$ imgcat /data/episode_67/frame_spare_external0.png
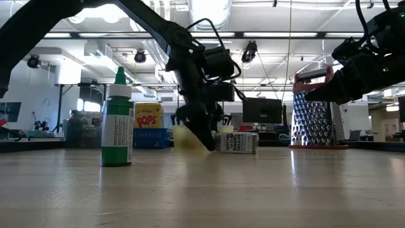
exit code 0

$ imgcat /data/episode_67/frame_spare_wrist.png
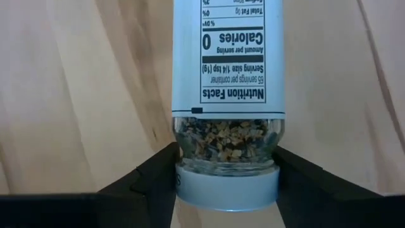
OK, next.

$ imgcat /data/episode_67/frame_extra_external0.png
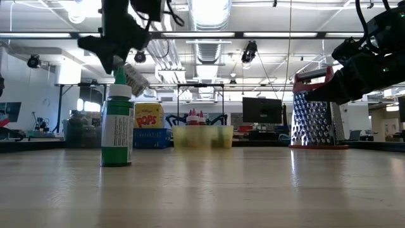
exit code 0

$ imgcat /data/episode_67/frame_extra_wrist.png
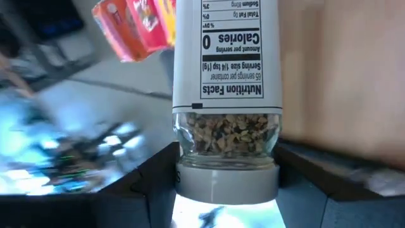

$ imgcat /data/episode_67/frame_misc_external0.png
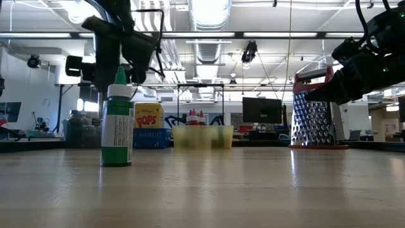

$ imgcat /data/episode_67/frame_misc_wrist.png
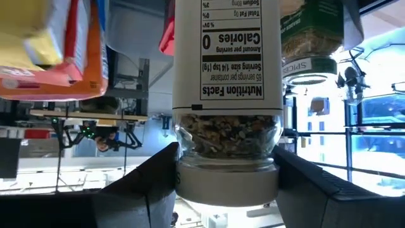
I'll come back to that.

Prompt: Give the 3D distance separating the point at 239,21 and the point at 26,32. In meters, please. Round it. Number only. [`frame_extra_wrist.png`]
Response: 2.76

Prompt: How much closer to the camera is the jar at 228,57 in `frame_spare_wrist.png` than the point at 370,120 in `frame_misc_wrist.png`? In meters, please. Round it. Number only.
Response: 3.09

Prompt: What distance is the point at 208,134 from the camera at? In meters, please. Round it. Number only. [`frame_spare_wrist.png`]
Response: 0.07

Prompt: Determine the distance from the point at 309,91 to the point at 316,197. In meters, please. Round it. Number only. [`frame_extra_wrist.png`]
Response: 0.25

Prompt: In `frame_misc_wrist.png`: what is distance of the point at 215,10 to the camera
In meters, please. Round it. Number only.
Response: 0.08

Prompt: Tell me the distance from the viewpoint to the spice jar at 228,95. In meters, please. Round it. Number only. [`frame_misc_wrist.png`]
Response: 0.07

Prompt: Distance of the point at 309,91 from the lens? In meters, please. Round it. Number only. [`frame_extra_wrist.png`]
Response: 0.28

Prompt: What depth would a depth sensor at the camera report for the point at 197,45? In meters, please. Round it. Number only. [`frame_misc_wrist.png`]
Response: 0.08

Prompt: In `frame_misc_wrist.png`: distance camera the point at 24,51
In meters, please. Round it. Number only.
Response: 0.09

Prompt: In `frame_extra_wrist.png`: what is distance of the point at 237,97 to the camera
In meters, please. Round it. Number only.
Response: 0.07

